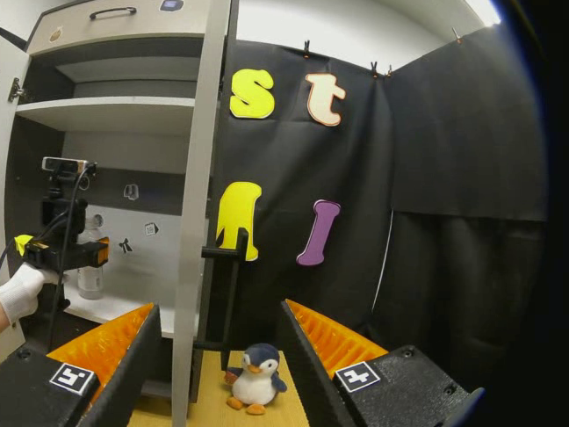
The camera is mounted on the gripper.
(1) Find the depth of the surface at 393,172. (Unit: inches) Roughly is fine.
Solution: 48 in
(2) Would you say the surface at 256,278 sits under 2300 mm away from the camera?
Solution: Yes
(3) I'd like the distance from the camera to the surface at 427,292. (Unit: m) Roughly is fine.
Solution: 1.03 m
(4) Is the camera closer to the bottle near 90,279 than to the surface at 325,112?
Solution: Yes
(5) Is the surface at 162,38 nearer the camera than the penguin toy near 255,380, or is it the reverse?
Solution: The surface at 162,38
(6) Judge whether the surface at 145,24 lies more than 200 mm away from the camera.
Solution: Yes
